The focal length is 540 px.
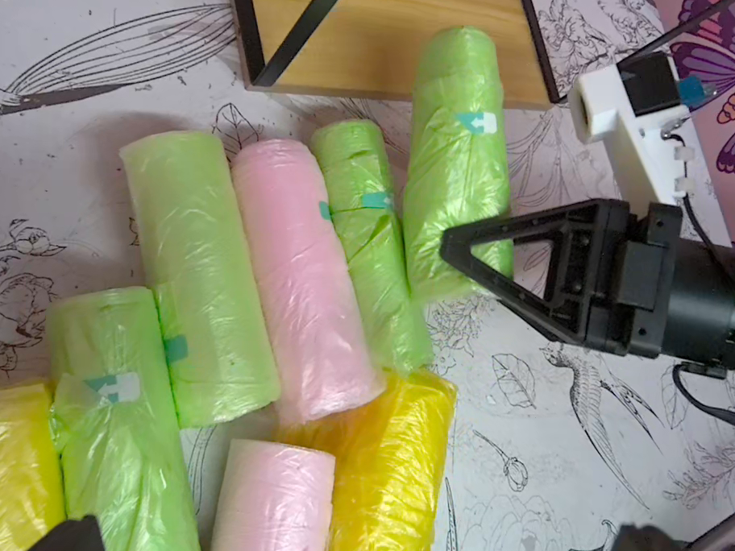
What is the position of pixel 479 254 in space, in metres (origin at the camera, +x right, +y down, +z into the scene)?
(0.060, -0.011, 0.297)

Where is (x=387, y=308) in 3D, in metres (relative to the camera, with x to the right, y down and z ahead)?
(0.010, 0.016, 0.306)

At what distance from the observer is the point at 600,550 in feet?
1.339

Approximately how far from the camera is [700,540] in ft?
1.557

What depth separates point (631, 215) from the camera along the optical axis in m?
0.267

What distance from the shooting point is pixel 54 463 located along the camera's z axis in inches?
8.48

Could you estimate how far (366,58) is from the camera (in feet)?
1.248

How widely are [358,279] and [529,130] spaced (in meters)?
0.256

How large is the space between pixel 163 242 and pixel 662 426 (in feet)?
1.441

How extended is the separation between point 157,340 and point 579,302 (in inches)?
7.75

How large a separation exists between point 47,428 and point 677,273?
282 millimetres

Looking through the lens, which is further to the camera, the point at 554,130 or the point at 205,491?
the point at 554,130

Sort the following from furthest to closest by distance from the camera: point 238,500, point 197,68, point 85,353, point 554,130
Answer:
point 554,130
point 197,68
point 238,500
point 85,353

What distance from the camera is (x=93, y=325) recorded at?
0.222 m

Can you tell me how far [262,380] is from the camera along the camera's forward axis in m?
0.259

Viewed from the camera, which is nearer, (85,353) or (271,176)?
(85,353)

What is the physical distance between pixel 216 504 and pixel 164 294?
10.7 cm

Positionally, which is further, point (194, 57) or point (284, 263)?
point (194, 57)

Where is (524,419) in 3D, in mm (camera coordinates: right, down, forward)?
(113, 96, 398)

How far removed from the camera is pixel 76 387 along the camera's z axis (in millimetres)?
217

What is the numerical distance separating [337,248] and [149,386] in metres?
0.116

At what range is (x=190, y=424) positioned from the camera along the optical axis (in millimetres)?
249

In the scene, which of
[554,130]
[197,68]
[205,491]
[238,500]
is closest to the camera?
[238,500]
